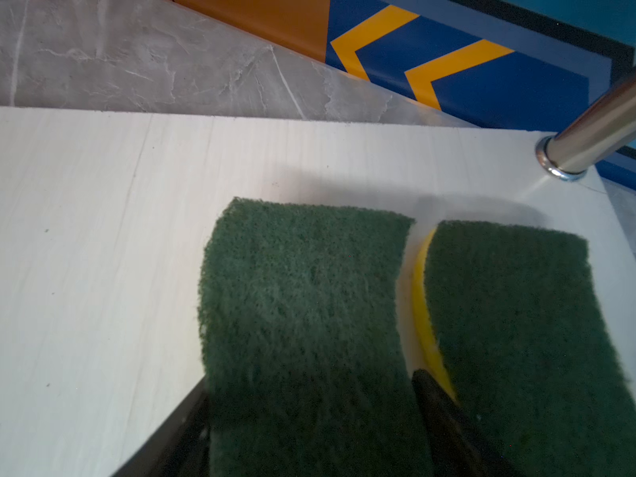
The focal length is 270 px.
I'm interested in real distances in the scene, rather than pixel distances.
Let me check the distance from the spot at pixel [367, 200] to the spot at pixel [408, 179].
1.1 in

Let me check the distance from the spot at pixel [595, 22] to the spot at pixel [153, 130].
12.1 in

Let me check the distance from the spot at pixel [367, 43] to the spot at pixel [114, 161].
9.8 in

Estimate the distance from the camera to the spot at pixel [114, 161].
5.8 in

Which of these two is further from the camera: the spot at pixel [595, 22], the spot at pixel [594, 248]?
the spot at pixel [595, 22]

